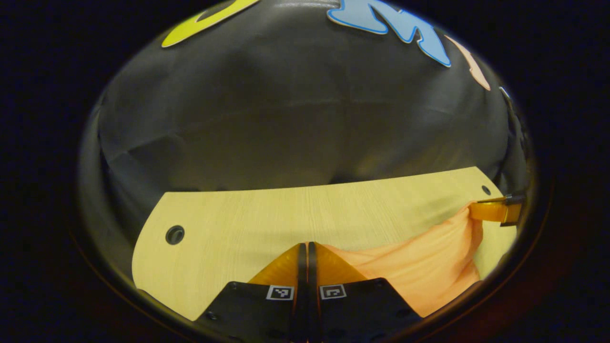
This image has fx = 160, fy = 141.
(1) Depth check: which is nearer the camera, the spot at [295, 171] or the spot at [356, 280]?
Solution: the spot at [356, 280]
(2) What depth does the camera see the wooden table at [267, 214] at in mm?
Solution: 257 millimetres
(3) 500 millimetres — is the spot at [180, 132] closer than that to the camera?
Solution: yes
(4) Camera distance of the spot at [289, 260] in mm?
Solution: 102 millimetres
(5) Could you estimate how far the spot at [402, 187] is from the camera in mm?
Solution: 288 millimetres
